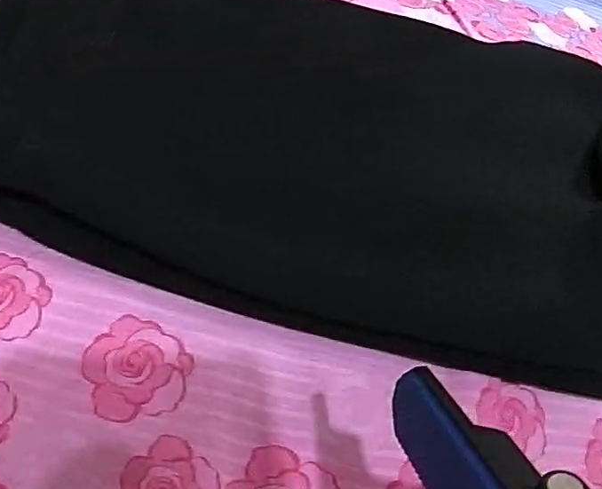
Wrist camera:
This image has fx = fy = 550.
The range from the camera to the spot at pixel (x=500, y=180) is 242 mm.
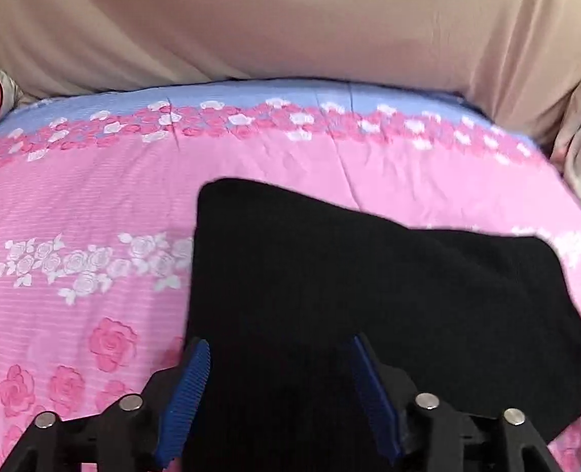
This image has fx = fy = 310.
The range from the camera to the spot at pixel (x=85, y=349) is 172 mm.
